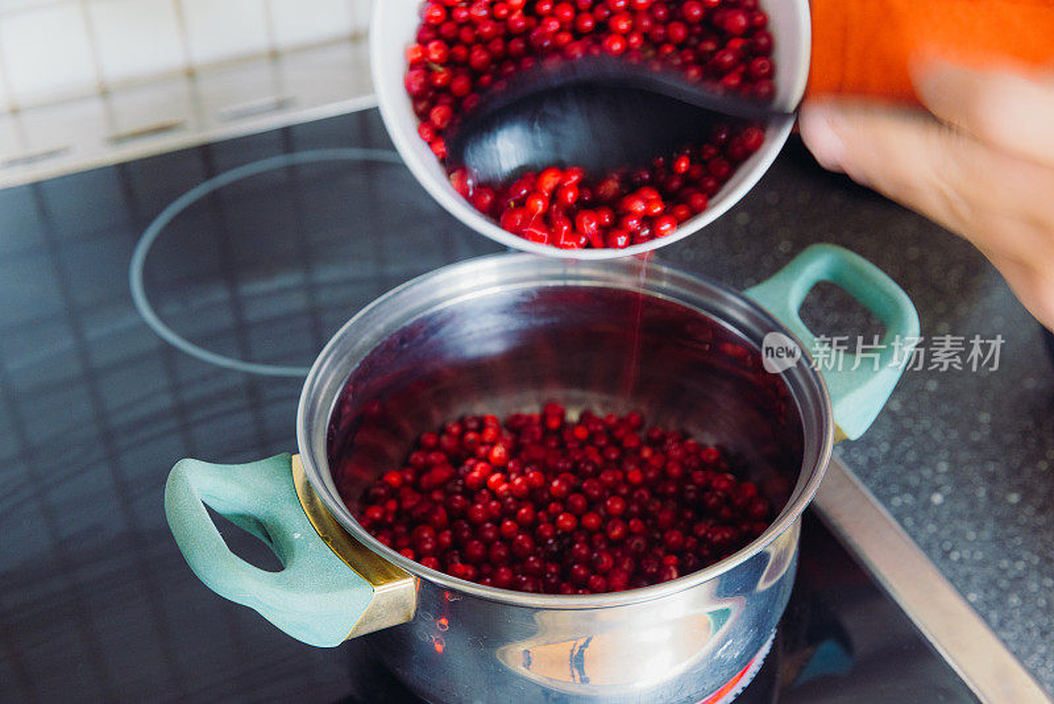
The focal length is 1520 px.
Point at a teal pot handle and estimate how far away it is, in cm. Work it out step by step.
Location: (283, 529)
Edges: (175, 466), (352, 629)
Size in pixels = √((352 - 175)² + (629 - 466)²) = 241 px
Physical size ≈ 8.5 cm
Distance from the camera = focal length · physical size / size in pixels = 1520 · 8.5 / 241 = 53.6 cm
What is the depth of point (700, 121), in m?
0.636
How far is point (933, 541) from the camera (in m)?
0.687
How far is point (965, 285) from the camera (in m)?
0.817
